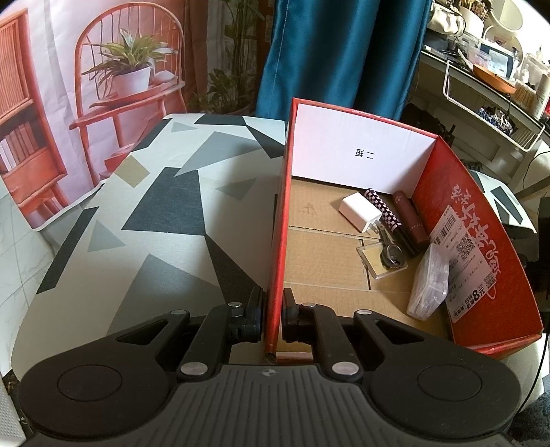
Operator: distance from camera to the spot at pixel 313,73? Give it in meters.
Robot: ~0.422 m
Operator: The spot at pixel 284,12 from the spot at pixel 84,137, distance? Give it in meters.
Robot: ~0.729 m
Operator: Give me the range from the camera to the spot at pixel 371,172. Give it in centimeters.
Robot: ~31.8 cm
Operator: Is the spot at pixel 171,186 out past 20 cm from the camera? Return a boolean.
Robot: true
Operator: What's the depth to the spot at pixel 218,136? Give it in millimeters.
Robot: ~445 mm
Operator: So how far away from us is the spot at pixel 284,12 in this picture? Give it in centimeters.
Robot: ~30.8 cm
